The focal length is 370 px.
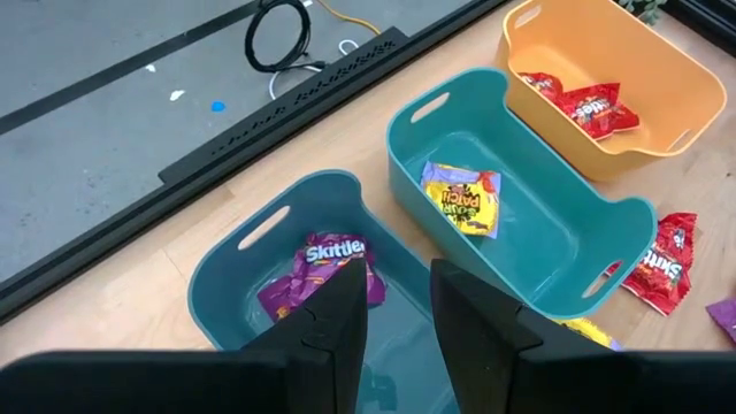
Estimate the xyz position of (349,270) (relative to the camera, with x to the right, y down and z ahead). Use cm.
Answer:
(-0.6, 1.5, 9.5)

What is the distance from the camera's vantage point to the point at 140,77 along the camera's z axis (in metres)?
1.431

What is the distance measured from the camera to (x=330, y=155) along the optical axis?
0.374 m

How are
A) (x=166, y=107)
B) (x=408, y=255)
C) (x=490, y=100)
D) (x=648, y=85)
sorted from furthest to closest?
(x=166, y=107) → (x=648, y=85) → (x=490, y=100) → (x=408, y=255)

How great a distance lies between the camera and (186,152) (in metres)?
1.313

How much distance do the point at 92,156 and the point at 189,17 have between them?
73.0cm

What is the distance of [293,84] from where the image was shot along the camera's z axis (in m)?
1.478

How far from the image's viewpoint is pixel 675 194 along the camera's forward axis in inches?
15.62

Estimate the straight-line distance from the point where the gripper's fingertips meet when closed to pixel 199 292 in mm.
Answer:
179

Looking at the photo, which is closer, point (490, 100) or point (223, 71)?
point (490, 100)

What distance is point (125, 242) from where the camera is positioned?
1.036 ft

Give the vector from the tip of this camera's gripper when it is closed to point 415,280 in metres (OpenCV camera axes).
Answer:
(0.026, 0.037, 0.192)

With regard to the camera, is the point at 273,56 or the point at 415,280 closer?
the point at 415,280

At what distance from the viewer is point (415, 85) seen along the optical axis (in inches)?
16.57

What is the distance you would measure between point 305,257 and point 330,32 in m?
1.526

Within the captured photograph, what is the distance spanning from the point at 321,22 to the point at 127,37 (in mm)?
798

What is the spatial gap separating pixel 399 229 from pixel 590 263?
0.548 feet

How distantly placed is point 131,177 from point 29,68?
2.183 feet

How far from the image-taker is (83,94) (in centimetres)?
137.7

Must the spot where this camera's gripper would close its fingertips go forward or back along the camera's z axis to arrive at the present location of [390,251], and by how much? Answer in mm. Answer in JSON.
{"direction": "forward", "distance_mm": 195}

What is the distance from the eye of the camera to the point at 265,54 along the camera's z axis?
1.456m

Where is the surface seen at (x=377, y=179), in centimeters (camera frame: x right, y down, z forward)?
(0.6, -3.1, 36.8)

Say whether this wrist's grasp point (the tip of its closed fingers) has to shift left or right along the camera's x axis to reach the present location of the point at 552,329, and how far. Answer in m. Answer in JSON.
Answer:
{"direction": "right", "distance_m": 0.021}

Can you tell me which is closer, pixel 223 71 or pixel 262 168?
pixel 262 168

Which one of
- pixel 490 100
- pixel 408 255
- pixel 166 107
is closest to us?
pixel 408 255

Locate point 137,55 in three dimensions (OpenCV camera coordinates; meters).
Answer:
(-0.935, -0.620, 1.474)

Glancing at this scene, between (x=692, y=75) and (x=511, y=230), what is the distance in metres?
0.247
